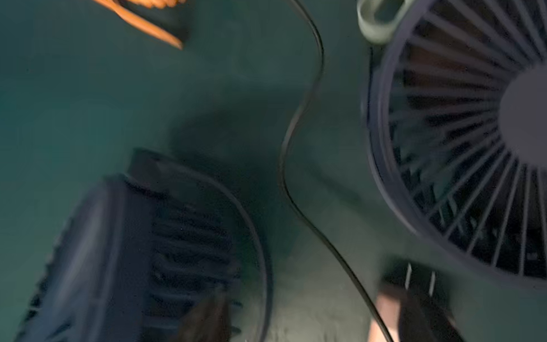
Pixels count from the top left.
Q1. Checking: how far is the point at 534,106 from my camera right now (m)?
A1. Around 0.145 meters.

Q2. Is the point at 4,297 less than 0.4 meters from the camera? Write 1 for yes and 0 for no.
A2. 1

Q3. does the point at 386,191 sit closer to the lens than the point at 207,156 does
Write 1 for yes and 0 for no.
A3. 1

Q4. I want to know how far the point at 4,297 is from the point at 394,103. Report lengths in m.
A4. Around 0.309 meters.

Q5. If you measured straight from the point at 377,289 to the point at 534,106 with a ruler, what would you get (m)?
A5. Around 0.136 meters.

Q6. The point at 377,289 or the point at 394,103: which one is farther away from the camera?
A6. The point at 377,289.

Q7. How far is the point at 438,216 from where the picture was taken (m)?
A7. Around 0.170 meters.

